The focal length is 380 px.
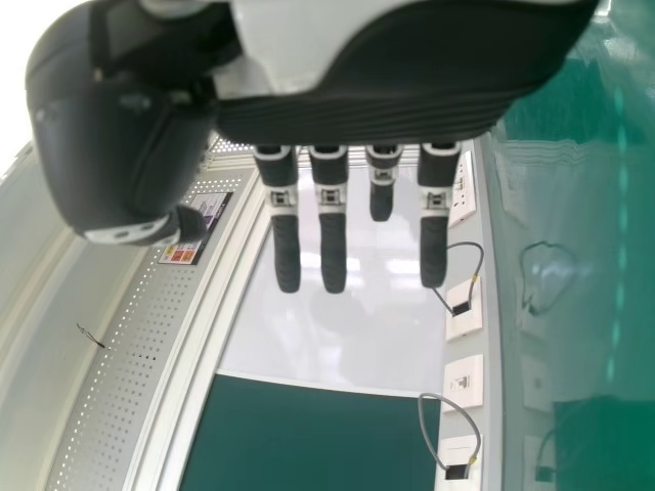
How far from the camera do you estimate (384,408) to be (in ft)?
2.05

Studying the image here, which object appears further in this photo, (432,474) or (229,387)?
(229,387)

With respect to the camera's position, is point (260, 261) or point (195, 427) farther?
point (260, 261)

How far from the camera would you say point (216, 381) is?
2.413ft

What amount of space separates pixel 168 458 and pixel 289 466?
10.62 inches

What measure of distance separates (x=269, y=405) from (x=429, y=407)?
0.31 meters

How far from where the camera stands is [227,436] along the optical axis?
2.108 ft

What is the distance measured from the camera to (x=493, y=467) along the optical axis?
1.380ft

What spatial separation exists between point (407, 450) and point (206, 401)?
0.43m

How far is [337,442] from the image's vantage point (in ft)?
1.96

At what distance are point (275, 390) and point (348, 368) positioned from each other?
15.3 cm

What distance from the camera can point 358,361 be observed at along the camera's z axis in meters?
0.71

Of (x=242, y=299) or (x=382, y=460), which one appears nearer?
(x=382, y=460)

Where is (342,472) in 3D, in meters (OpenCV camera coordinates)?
(0.000, 0.433, 0.557)

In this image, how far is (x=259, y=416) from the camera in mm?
662

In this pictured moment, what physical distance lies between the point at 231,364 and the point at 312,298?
235mm

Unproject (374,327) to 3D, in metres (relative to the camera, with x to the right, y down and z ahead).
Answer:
(0.065, 0.219, 0.751)

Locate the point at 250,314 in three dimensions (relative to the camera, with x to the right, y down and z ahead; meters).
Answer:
(-0.214, 0.217, 0.842)

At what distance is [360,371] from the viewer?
0.69 m

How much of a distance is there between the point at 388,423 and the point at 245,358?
0.34m

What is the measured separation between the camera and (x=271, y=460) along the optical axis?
594 mm
